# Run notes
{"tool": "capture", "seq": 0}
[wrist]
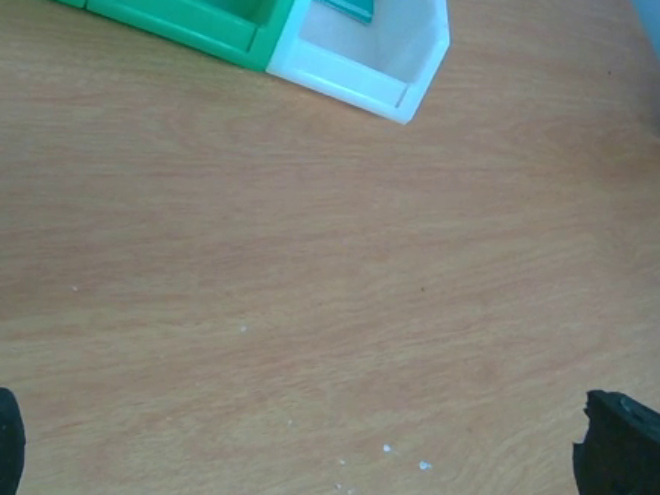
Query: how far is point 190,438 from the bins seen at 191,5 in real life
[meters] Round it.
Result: approx. 0.26 metres
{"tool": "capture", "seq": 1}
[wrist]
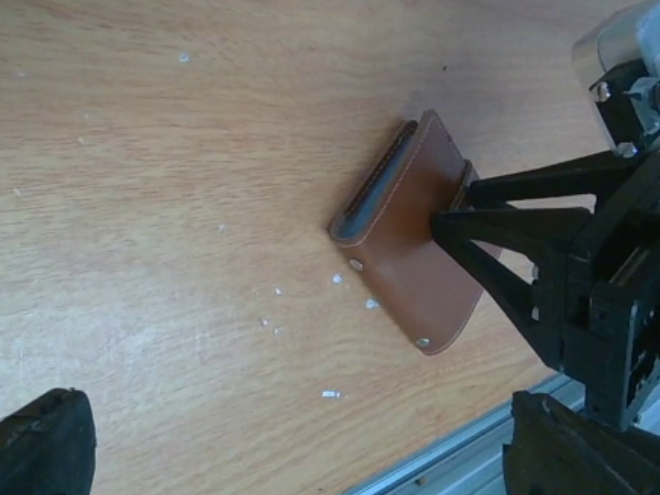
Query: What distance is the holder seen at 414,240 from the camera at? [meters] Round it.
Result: approx. 0.27 metres
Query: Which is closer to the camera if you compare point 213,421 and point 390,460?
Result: point 213,421
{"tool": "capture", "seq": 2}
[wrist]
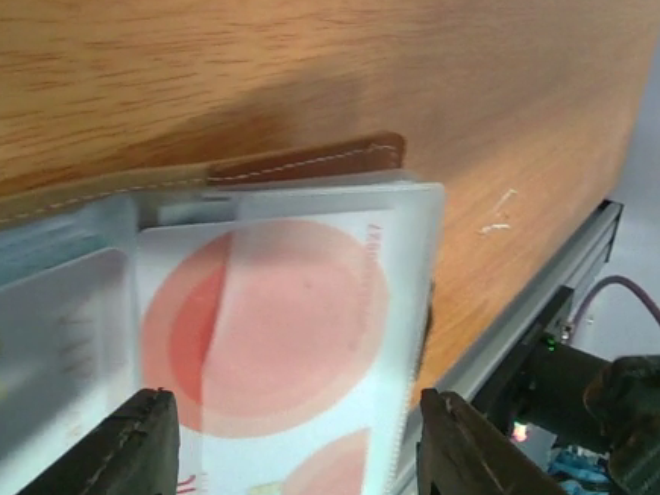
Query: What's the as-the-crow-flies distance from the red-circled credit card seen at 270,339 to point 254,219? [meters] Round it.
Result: approx. 0.03 metres
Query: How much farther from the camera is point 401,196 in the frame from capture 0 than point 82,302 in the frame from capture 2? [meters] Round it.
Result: 0.37 metres
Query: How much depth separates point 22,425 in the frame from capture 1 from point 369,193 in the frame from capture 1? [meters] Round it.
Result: approx. 0.18 metres
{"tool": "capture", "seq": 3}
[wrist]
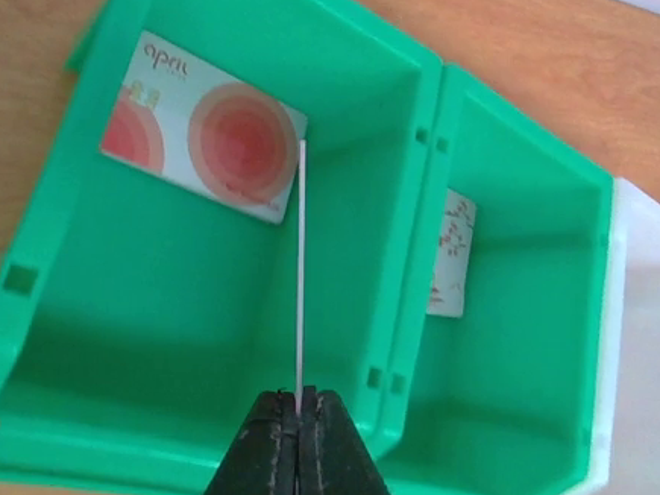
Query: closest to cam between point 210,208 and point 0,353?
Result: point 0,353
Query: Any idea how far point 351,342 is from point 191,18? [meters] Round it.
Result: approx. 0.13 metres
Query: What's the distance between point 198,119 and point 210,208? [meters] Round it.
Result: approx. 0.04 metres
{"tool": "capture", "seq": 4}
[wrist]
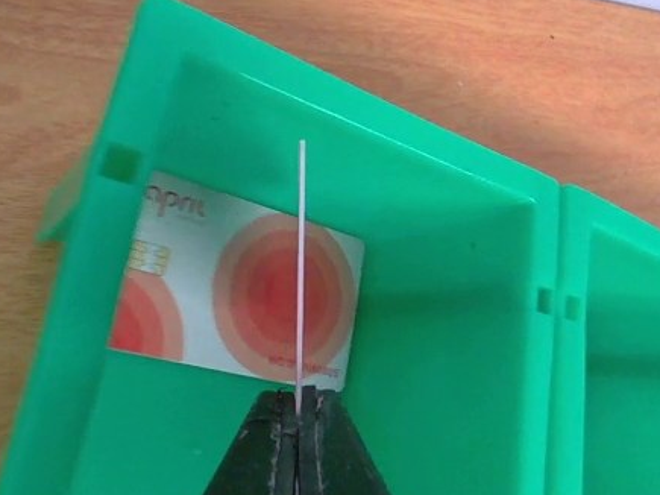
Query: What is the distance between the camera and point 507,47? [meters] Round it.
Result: approx. 0.29 metres
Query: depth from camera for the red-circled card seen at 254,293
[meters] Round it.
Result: approx. 0.19 metres
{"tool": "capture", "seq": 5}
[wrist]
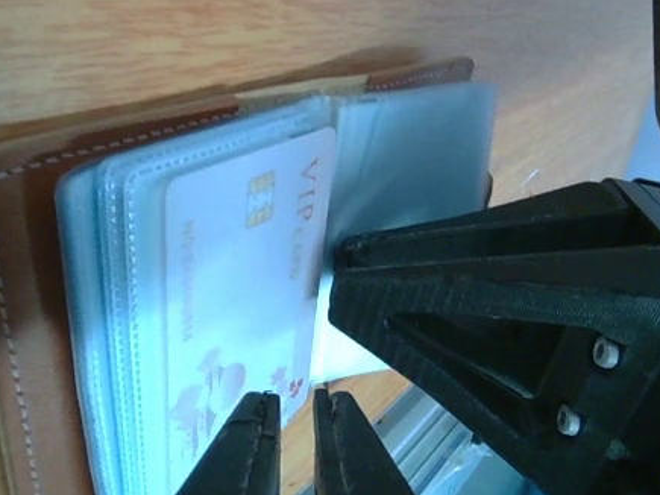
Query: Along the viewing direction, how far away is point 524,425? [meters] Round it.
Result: approx. 0.16 metres
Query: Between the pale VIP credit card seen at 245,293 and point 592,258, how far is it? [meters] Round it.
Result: approx. 0.08 metres
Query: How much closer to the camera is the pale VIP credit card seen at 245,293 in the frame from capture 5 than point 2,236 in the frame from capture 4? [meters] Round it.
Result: 0.03 metres
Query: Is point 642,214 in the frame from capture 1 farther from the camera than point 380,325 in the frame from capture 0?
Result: no
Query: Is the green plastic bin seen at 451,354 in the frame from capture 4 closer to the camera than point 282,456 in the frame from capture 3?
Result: no
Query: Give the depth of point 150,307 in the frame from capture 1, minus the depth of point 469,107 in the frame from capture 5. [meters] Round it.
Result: 0.04 metres
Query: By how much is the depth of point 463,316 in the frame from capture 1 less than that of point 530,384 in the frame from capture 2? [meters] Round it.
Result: 0.11 metres
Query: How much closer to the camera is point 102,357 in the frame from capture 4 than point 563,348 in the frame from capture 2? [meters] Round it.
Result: 0.34 metres
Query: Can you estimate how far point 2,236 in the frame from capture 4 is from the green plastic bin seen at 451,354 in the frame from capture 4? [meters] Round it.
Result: approx. 0.13 metres
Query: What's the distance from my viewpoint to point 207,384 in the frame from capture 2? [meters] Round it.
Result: approx. 0.12 metres
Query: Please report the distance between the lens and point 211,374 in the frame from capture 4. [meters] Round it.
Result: approx. 0.19 metres
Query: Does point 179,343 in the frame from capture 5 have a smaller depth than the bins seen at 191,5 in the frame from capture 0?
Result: yes
